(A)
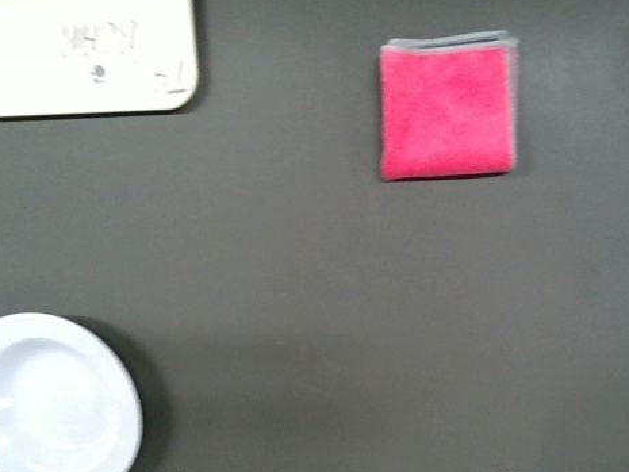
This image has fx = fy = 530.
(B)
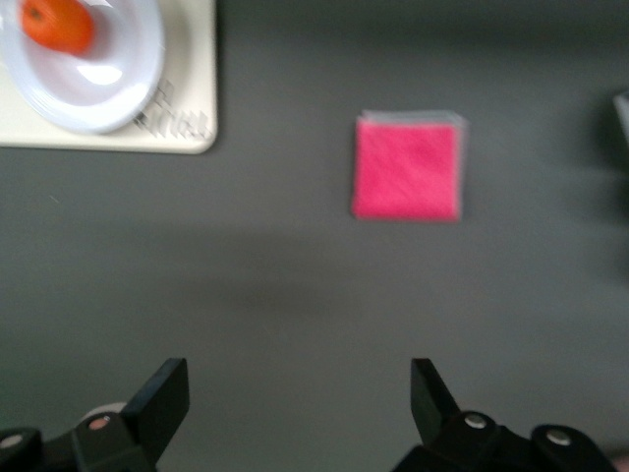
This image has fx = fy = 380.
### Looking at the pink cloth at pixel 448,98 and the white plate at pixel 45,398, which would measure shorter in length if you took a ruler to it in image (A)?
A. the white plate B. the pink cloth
B

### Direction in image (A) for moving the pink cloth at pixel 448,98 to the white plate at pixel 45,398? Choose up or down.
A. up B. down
B

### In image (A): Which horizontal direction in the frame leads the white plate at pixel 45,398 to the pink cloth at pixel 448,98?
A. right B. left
A

